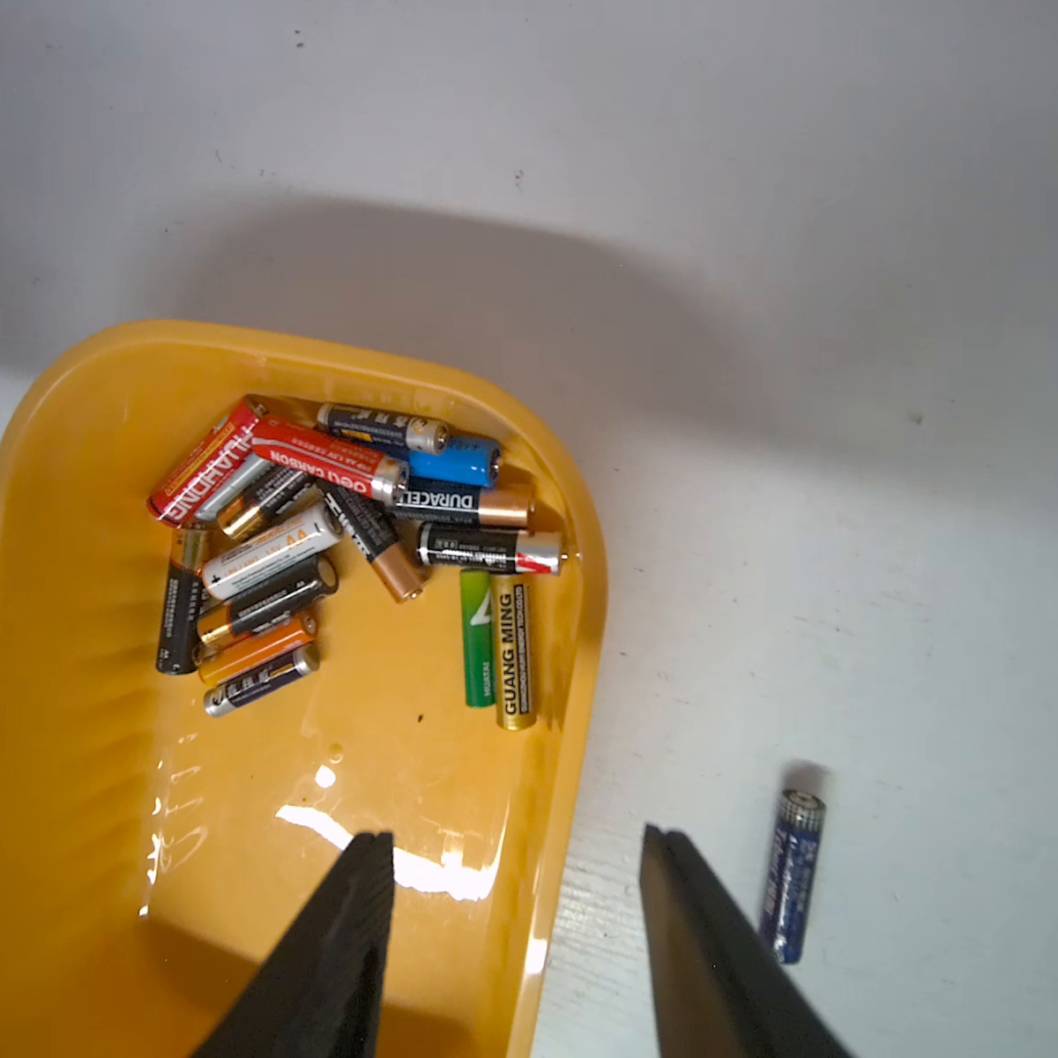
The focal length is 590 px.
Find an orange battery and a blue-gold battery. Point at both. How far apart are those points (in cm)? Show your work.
Orange battery: pixel (242, 655), depth ≈ 20.7 cm
Blue-gold battery: pixel (466, 465), depth ≈ 18.3 cm
Gap across the image ≈ 10.0 cm
Depth gap = 20.7 − 18.3 = 2.4 cm
Straight-line distance = √(gap across the image² + depth gap²) = √(10.0² + 2.4²) = 10.3 cm
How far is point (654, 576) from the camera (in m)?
0.198
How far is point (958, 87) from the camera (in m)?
0.184
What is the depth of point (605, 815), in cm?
20.2
